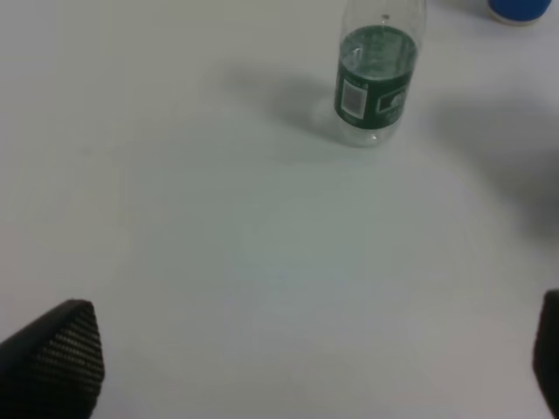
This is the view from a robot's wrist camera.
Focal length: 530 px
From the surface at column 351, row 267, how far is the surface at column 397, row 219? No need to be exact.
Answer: Approx. 6 centimetres
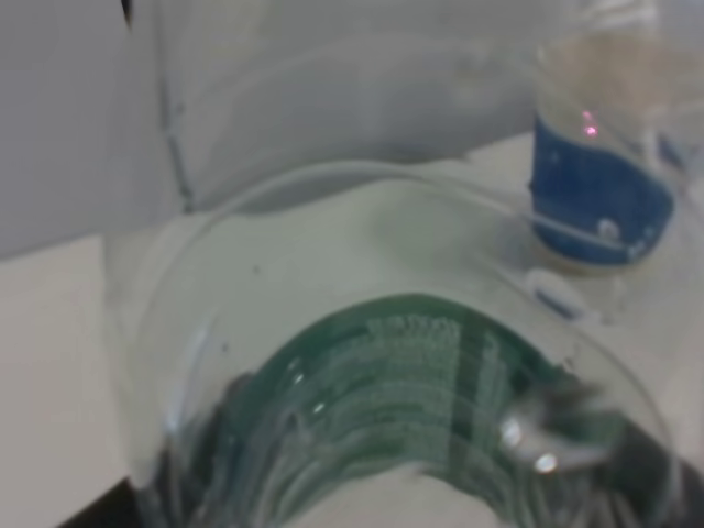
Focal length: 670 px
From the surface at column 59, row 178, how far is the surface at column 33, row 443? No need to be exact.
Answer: Approx. 19 centimetres
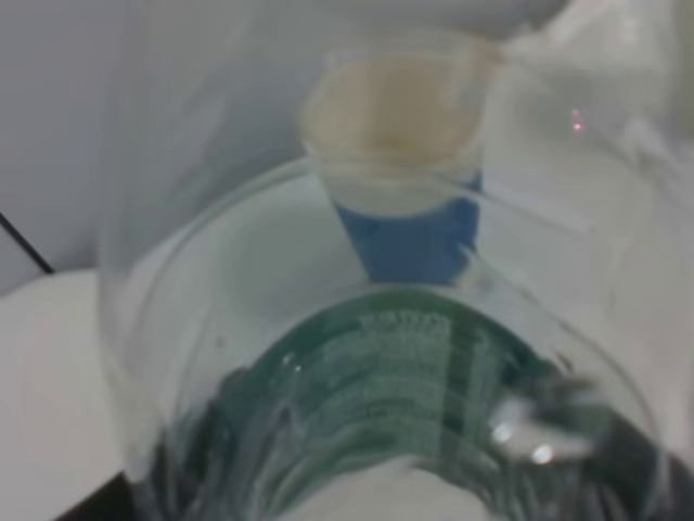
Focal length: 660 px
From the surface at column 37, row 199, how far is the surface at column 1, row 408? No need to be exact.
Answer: Approx. 13 centimetres
